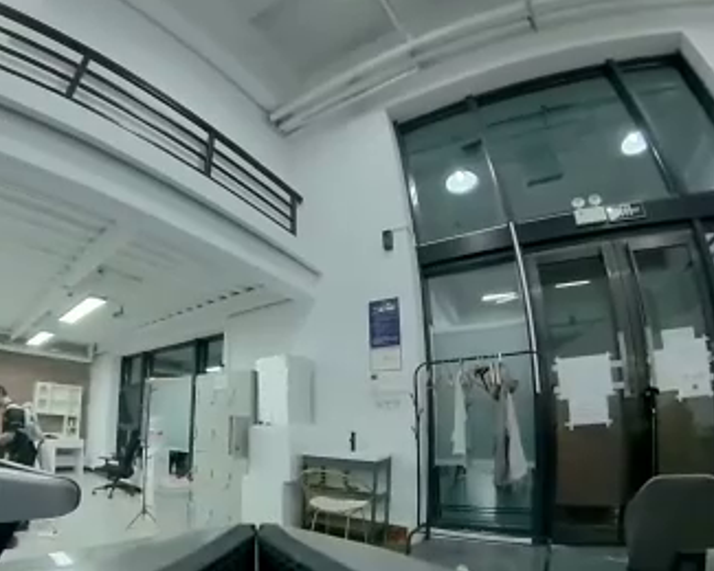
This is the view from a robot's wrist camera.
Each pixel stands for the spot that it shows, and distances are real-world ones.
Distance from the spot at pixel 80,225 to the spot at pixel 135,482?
4.19 m
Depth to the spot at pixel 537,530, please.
2.15 m
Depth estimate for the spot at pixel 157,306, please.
3.94 m
